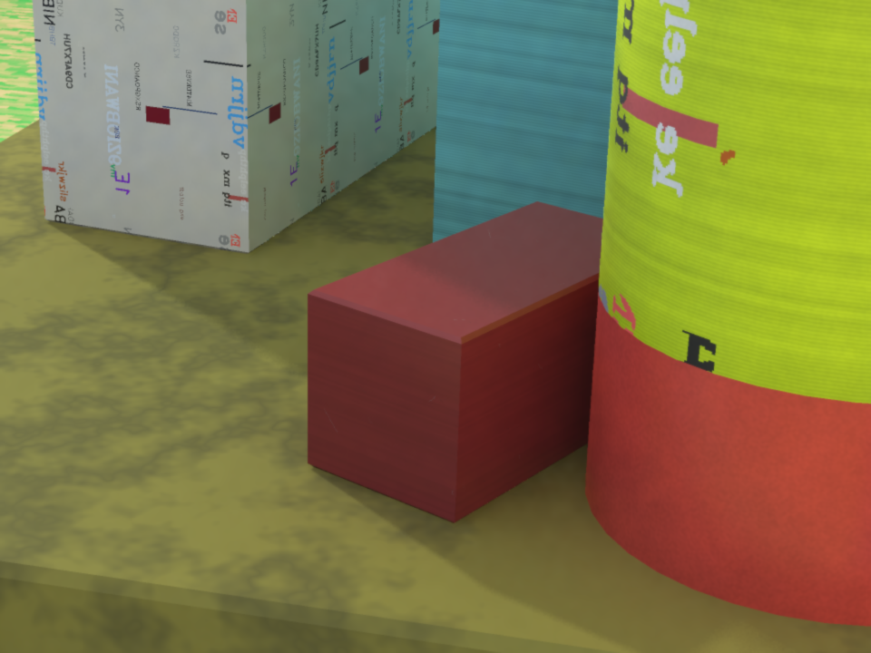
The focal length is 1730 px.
Would you say the spot at pixel (640, 73) is behind the spot at pixel (288, 460), depth-wise, from the camera's view?
Answer:
no
What is the distance between the camera and the spot at pixel (102, 628) in centimetres? No need to be exact. Reply in plain English.
Answer:
About 29 centimeters from the camera.
Estimate how far from the lens the spot at pixel (367, 6) is. Use centimetres. No need to be exact. Reply in plain English.
Answer:
The spot at pixel (367, 6) sits about 49 centimeters away.
Depth estimate for the box at (458, 361), please. Use centimetres. No need to be exact. Reply in plain English.
Answer:
Looks like 30 centimeters.
What's the camera's distance to the spot at pixel (189, 216) in centimetres? No need to be exact. Reply in plain English.
Answer:
44 centimeters.
How much is the distance from the spot at pixel (189, 216) to the box at (458, 361) in centimetres? No need to be exact. Reply in plain English.
Answer:
Estimated: 16 centimeters.
Is the spot at pixel (659, 14) out past 20 centimeters from the camera?
Answer:
yes
